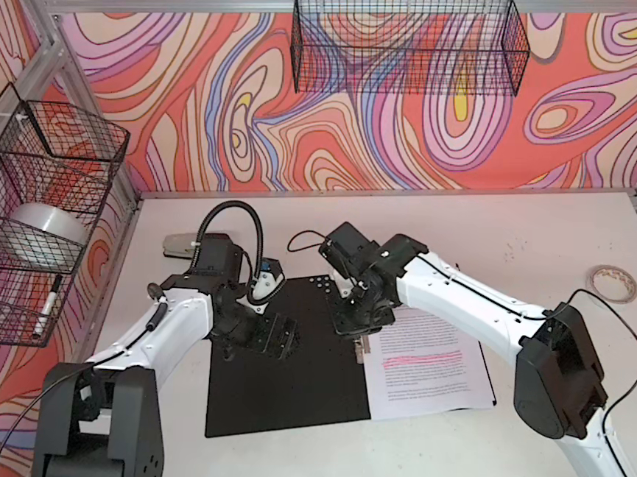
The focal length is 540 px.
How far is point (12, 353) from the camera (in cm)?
86.2
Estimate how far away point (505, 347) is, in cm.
59.1
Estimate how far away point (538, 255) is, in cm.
112.7
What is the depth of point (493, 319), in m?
0.596
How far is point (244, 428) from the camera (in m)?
0.893
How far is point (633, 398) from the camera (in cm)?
59.0
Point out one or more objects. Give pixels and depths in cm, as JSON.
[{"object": "grey tape roll in basket", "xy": [71, 229], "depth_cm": 75.0}]
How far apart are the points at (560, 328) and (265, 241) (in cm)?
45.2
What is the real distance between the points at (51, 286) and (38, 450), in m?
0.363
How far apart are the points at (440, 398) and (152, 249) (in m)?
0.660
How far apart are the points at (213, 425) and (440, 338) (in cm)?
42.2
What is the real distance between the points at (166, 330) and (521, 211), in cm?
88.0
